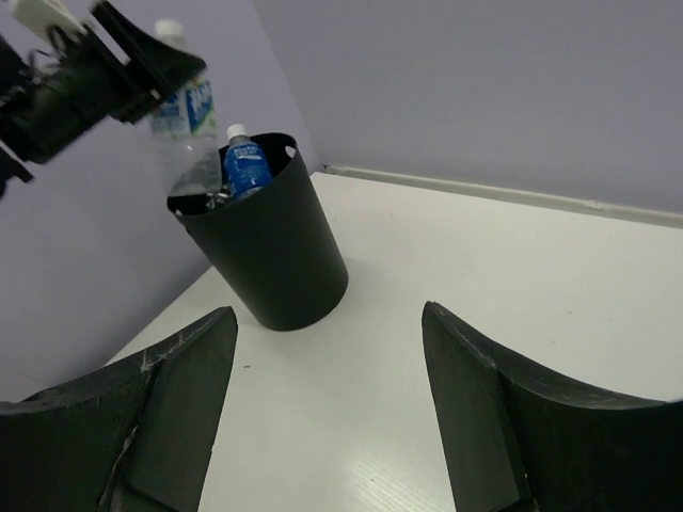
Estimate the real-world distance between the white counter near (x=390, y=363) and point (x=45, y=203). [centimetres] ~58.7 cm
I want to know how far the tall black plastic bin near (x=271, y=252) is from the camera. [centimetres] Maybe 55.2 cm.
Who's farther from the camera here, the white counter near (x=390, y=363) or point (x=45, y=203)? Point (x=45, y=203), it's more distant.
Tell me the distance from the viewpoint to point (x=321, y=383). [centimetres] Its depth is about 56.9 cm.
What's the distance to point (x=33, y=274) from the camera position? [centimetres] Its depth is about 67.3 cm.
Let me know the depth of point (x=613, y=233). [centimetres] It's roughly 59.9 cm from the lens.
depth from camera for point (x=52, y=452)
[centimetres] Estimated at 5.6 cm.
